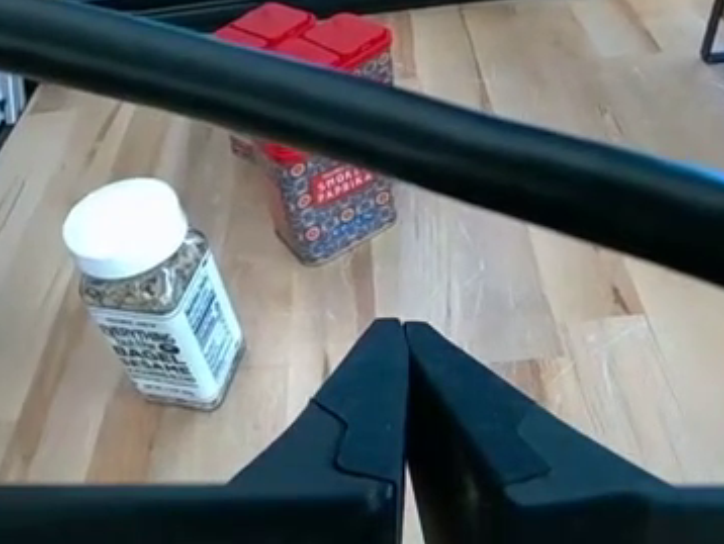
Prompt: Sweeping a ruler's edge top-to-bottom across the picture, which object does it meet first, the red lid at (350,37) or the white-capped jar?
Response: the red lid

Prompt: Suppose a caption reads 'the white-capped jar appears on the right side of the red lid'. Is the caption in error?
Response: yes

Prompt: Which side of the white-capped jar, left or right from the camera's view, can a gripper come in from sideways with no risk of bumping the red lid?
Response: left

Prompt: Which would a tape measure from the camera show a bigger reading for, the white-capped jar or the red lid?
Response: the red lid

